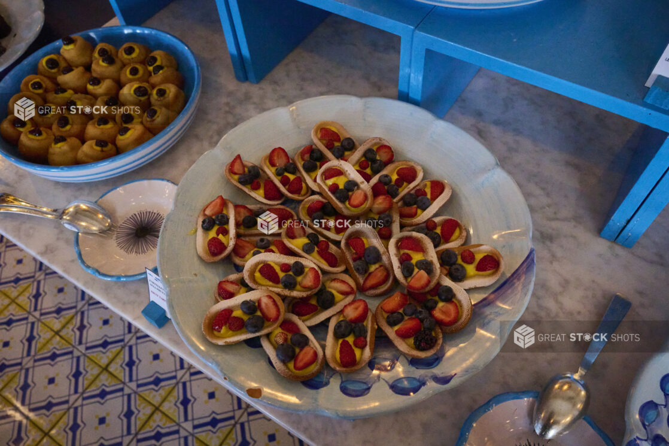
Prompt: which is deeper the round decorative plate with black lines located at (128, 230) or the spoon handle located at (604, 331)
Format: JSON
Response: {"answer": "round decorative plate with black lines"}

Prompt: Seen from the camera, which is farther off, the silver serving spoon located at (572, 387) or pixel (506, 137)? Format: JSON
Response: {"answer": "pixel (506, 137)"}

Prompt: how much farther is pixel (149, 245) compared to pixel (350, 373)
[cm] Round it. Format: JSON
Response: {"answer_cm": 20}

Prompt: I need to know if pixel (577, 9) is closer than 100 cm to the camera. Format: JSON
Response: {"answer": true}

Prompt: Measure the round decorative plate with black lines located at (128, 230) to the silver serving spoon located at (572, 387), straight line. [cm] Round it. Format: JSON
Response: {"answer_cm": 61}

